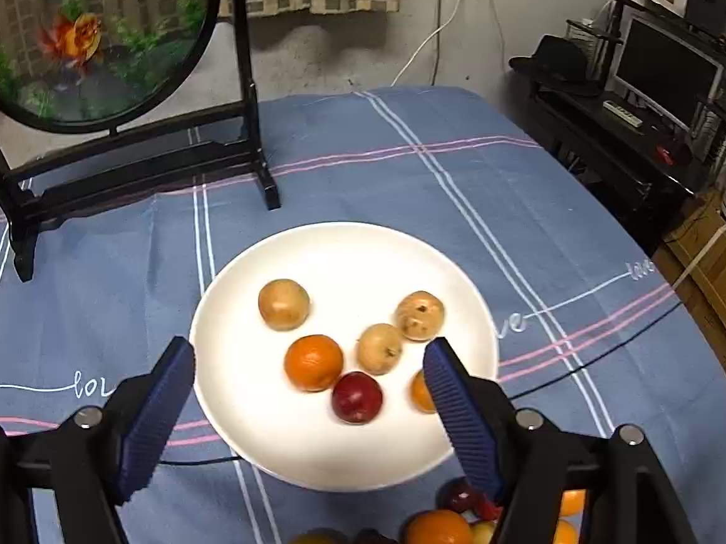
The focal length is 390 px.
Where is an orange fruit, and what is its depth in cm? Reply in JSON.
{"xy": [312, 361], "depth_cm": 27.0}
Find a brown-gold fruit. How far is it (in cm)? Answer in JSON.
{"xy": [284, 305], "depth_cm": 32.1}
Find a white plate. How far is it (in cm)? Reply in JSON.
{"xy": [354, 270], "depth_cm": 37.5}
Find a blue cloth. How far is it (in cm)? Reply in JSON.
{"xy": [563, 279], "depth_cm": 35.3}
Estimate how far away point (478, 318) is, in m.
0.310
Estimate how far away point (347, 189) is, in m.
0.471
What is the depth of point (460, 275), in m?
0.337
